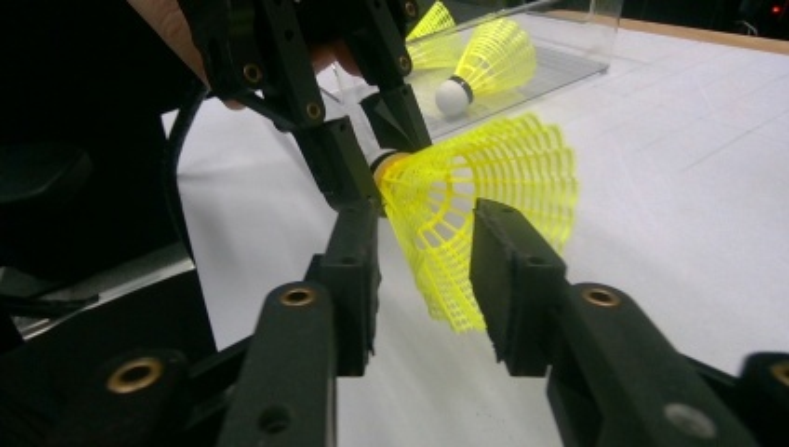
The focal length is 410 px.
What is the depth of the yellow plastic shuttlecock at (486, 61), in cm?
29.8
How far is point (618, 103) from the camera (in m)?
0.318
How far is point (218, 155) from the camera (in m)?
0.330
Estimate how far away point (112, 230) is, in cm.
108.7
